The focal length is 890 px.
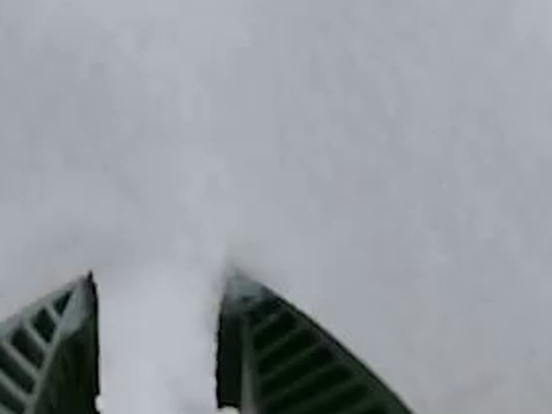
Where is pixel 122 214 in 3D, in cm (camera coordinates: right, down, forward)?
(-2.5, 0.1, 14.4)

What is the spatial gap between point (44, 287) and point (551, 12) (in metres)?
0.09

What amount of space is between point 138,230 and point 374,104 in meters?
0.04

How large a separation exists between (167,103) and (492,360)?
68 mm

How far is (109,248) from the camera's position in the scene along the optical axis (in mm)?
145

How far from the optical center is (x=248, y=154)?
0.14 metres

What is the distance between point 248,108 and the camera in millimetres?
144

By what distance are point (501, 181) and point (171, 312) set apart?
0.06 metres

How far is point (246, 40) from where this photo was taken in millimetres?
141

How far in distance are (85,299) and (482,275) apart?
6.5 centimetres

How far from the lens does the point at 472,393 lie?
15.8cm

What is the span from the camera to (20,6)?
0.442 ft

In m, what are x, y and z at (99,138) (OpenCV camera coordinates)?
(-0.028, -0.011, 0.141)

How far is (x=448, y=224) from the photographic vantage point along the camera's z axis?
0.496 feet

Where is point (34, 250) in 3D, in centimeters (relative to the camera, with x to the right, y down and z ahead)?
(-3.9, 0.7, 14.2)

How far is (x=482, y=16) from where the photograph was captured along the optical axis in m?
0.14

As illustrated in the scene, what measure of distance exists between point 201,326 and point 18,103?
48mm

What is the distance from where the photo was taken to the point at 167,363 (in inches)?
6.03
